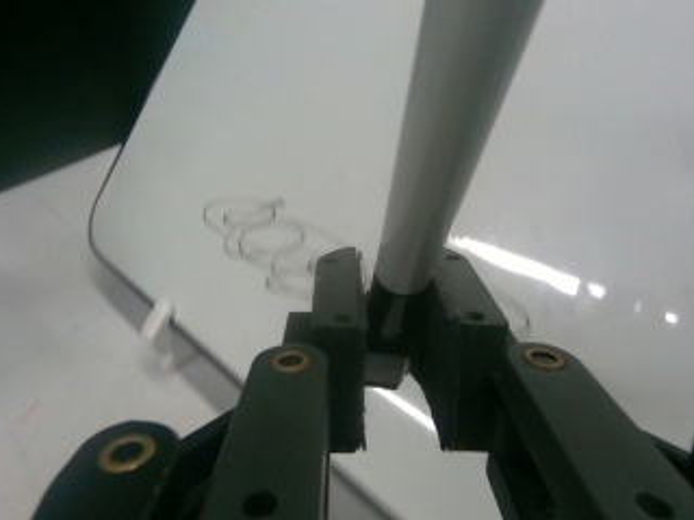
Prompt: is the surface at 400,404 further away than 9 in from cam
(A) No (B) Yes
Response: A

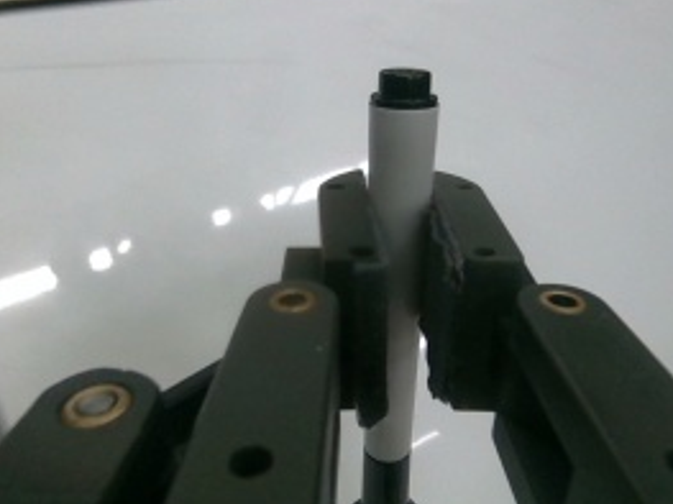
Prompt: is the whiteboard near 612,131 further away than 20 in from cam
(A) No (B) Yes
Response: A

